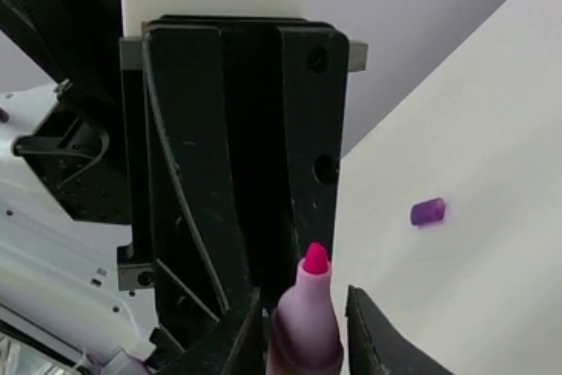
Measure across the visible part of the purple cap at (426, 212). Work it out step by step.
True span ≈ 3.7 cm
Edge pixels: (411, 218), (446, 206)
Span in pixels = √((446 − 411)² + (218 − 206)²) = 37 px
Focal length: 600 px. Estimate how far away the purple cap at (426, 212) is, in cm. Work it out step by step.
Distance = focal length × true span ÷ span in pixels = 600 × 3.7 ÷ 37 = 60.0 cm
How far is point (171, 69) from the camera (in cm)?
16.7
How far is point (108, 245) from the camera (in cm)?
52.0
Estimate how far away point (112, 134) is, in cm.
28.5
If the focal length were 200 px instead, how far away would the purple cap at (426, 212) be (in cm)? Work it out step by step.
Distance = focal length × true span ÷ span in pixels = 200 × 3.7 ÷ 37 = 20.0 cm
